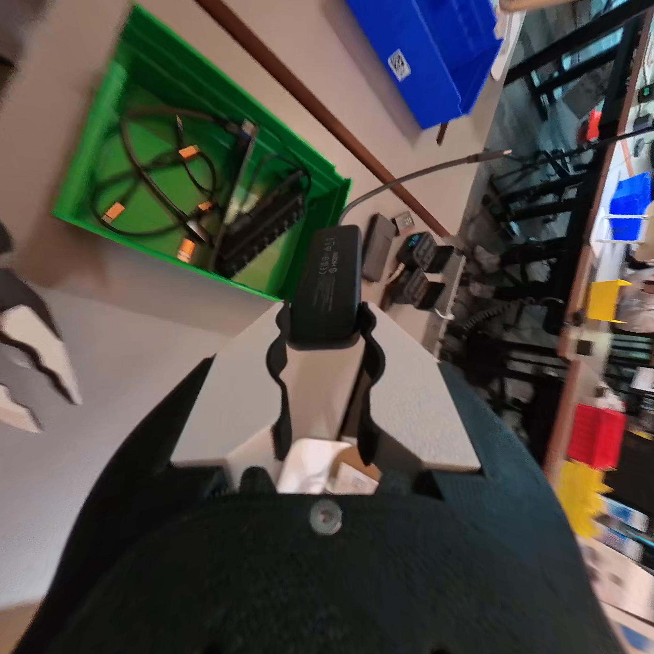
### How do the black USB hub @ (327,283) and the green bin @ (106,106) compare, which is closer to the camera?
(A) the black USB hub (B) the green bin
A

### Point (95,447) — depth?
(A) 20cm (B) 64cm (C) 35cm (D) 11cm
C

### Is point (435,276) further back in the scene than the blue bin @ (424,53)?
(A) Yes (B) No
A

